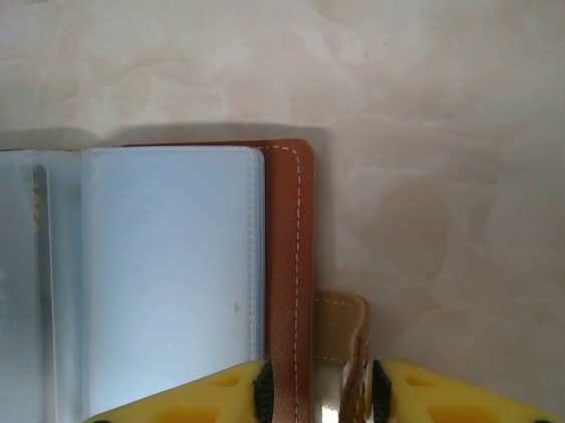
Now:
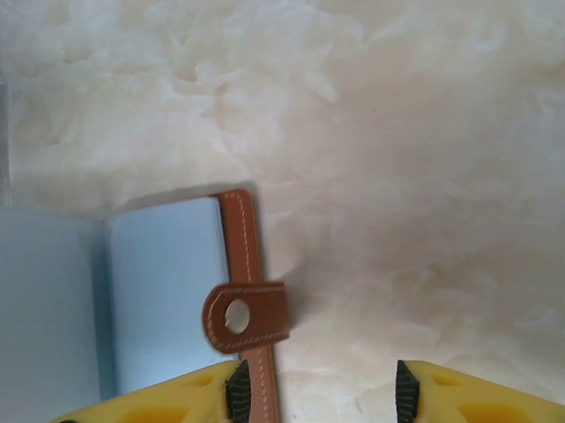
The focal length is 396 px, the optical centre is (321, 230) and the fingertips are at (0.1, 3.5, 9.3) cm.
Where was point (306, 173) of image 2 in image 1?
[462, 111]
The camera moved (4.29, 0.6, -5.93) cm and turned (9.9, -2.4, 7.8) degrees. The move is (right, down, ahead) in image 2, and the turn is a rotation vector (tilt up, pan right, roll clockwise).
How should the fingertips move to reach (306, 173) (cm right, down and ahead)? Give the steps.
Match in image 1: (462, 111)
Lens distortion: small
Without the rotation = (462, 111) rotated by (-9.9, 2.4, -7.8) degrees = (462, 163)
Parallax in x = 462 - 306 = 156 px
Pixels from centre = 462 - 321 = 141 px
Depth = (focal length * move right - pixels from centre * move ahead) / parallax = (396 * 4.29 - 141 * (-5.93)) / 156 = (1698.84 - (-836.13)) / 156 = 2534.97 / 156 = 16.2 cm
Right of the camera = (x - centre x) * depth / focal length = (306 - 321) * 16.2 / 396 = -0.6 cm
Down from the camera = (y - centre y) * depth / focal length = (173 - 230) * 16.2 / 396 = -2.3 cm
From the fingertips = (right, down, depth) - fingertips = (-0.6, -2.3, 16.2) - (0.1, 3.5, 9.3) = (-0.7, -5.8, 6.9) cm
Between the fingers? no
